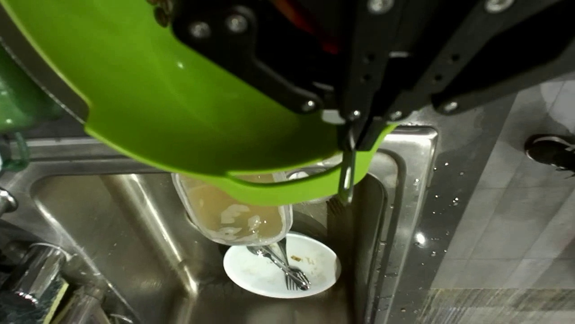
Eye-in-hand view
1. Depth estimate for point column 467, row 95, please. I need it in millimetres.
105 mm.
